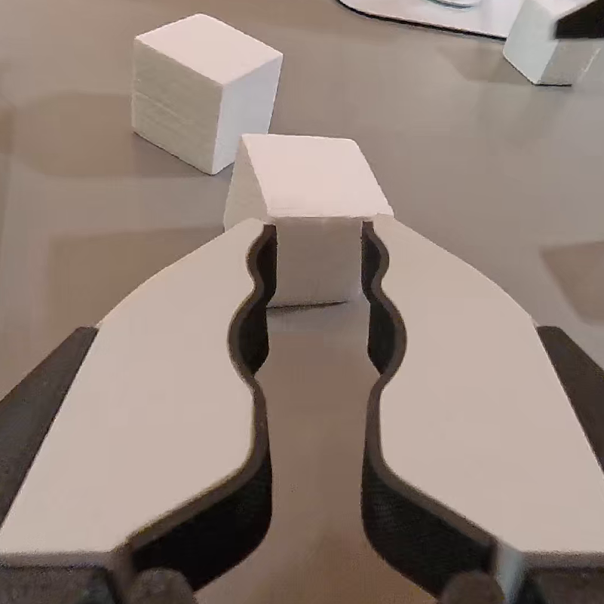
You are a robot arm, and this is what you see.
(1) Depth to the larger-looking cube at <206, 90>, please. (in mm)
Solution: The camera is 260 mm from the larger-looking cube at <206, 90>.
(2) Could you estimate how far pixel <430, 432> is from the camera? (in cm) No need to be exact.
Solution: Its depth is about 8 cm.
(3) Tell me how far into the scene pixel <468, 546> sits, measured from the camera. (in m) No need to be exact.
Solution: Close to 0.07 m.
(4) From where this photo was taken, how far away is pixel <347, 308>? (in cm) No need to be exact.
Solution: About 25 cm.
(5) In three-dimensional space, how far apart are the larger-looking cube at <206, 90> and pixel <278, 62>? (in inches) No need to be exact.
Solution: Around 2 in.
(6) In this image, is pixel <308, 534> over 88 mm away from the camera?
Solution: yes
